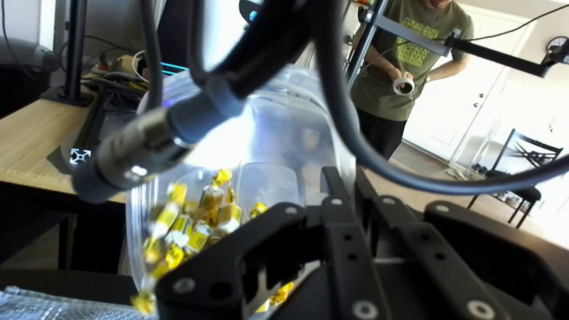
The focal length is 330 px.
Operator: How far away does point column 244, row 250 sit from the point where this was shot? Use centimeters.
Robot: 9.8 cm
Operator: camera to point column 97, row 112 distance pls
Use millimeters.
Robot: 616 mm
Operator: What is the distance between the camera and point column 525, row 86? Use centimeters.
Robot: 383.0 cm
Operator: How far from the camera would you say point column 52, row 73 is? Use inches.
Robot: 56.0 in
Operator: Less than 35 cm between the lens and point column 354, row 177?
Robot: Yes
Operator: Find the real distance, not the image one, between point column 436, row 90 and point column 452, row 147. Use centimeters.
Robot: 80.4 cm
